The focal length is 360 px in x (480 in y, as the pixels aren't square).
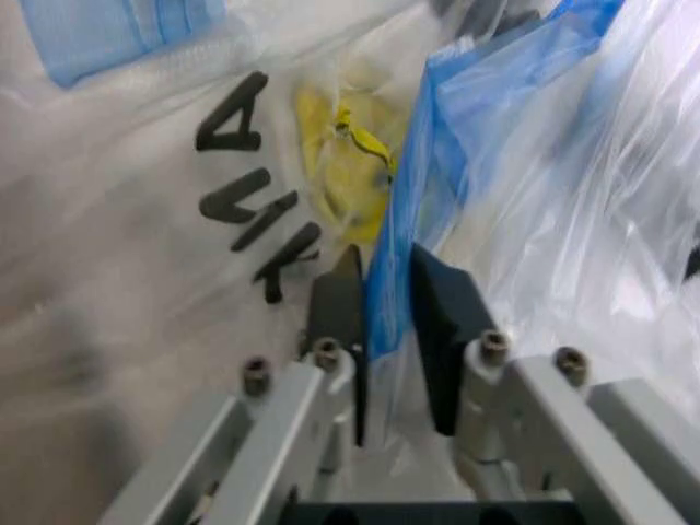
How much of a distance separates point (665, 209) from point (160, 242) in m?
0.214

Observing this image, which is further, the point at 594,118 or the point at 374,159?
the point at 374,159

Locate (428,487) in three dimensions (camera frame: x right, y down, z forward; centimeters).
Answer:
(3.7, 7.6, 16.1)

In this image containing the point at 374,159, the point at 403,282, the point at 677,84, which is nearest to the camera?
the point at 403,282

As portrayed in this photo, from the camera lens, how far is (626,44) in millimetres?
155

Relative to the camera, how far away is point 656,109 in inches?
5.74

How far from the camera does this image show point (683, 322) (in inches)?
4.92

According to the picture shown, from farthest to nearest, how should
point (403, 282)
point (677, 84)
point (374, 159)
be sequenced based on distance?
1. point (374, 159)
2. point (677, 84)
3. point (403, 282)

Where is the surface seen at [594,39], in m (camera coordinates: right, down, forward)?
(0.107, -0.073, 0.152)

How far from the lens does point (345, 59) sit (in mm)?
211

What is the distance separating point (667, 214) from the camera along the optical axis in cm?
13.5

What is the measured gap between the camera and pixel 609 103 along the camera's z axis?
0.510 ft

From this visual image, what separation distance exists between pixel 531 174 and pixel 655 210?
1.86 inches

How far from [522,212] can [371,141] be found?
0.084 meters

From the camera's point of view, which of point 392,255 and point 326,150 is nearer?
point 392,255

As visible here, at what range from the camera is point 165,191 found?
0.175m

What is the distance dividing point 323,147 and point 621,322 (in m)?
0.157

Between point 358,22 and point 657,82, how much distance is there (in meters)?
0.148

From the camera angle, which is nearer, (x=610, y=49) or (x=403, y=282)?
(x=403, y=282)

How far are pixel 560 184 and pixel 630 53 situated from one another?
0.051m

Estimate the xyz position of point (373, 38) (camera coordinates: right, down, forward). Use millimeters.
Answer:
(15, -99, 207)

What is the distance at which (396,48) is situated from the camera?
0.201 m

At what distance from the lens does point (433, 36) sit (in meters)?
0.191
